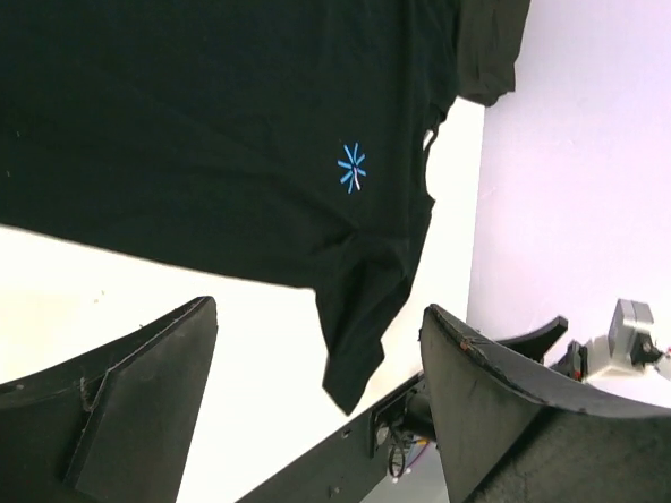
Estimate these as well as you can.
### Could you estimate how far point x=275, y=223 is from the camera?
386 mm.

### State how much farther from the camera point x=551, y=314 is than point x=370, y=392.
Something like 242 mm.

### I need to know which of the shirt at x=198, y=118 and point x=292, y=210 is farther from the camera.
That's point x=292, y=210.

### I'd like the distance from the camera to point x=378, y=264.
Somewhere near 493 mm.

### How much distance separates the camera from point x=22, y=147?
Around 233 mm.

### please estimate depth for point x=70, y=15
Point x=70, y=15 sits about 246 mm away.

